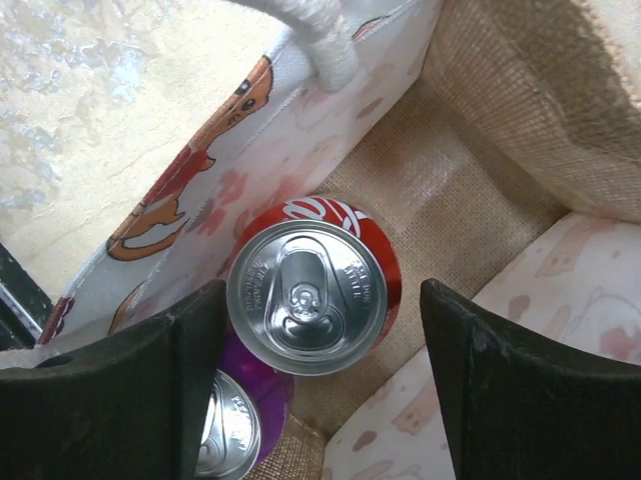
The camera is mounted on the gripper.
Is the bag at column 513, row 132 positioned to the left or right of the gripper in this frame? Right, as far as I can tell.
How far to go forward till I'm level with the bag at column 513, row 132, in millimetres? About 37 mm, forward only.
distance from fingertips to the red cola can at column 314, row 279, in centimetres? It's 2.2 cm.
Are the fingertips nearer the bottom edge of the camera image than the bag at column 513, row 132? Yes.
